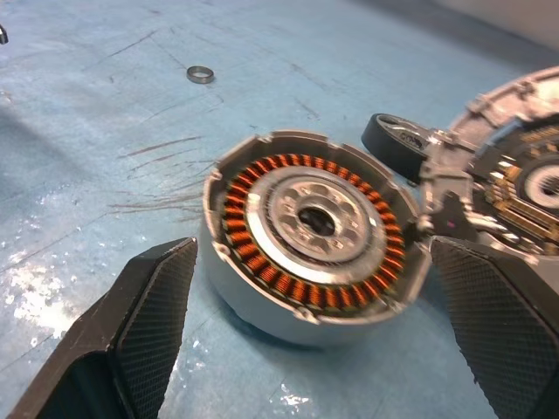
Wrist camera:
**Tell me how far into the scene point <532, 386> sits, measured from the camera. Answer in meters. A rough figure will do.**
0.06 m.

**Does the gap between the lens and point <225, 222> exceed 0.22 m? Write 1 for yes and 0 for no.**
0

**Is point <163, 140> nearer to the camera than point <348, 30>, or the other way round?**
Point <163, 140>.

**Of point <224, 287> and point <499, 265>, which has the smaller depth?**
Point <499, 265>.

**Estimate, in the real 3D scene, the distance from point <348, 30> to point <225, 222>. Answer in meters. A rough figure will do.**
0.36 m.

**Report the depth value at point <115, 111>. Answer in meters. A rough figure will do.**
0.22 m.

